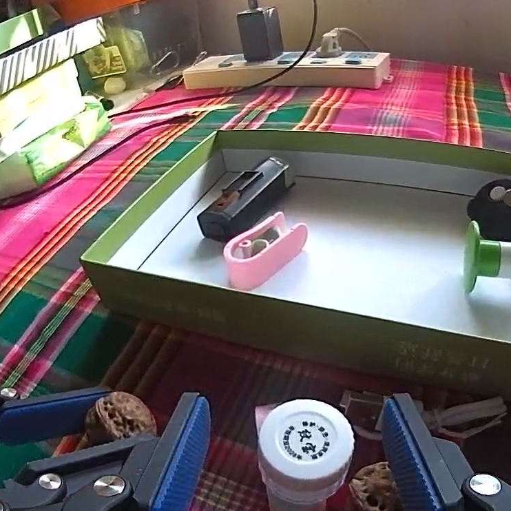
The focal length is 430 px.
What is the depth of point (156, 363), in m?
0.18
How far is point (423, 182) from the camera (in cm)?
24.8
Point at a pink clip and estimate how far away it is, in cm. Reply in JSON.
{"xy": [269, 246], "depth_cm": 20.2}
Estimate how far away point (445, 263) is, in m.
0.20
